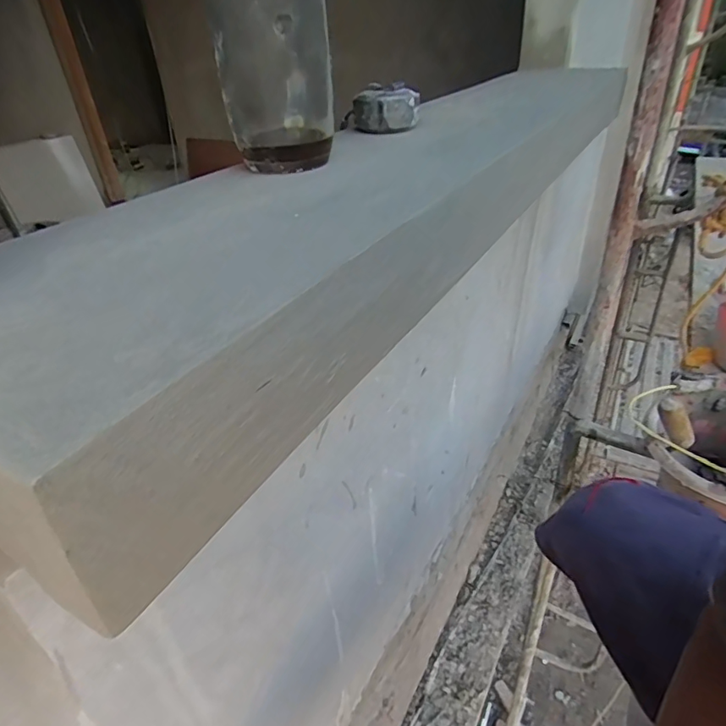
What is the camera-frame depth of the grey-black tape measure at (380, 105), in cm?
47.1
